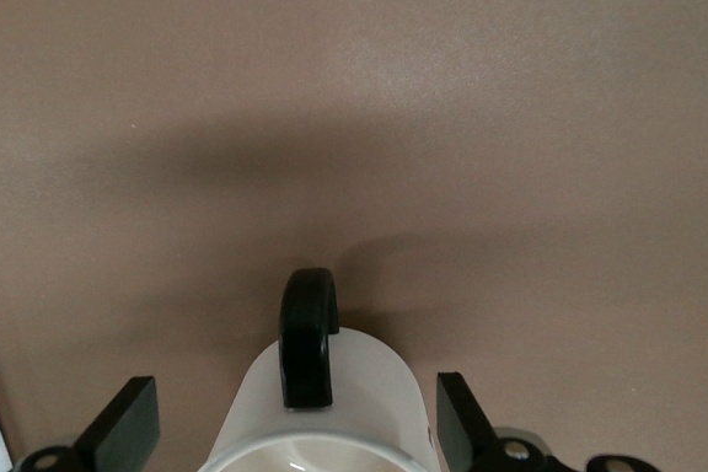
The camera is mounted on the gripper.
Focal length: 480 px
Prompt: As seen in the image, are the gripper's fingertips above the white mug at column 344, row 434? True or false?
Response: true

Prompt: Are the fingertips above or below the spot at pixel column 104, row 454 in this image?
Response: above

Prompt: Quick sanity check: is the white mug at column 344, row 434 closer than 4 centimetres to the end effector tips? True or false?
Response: true

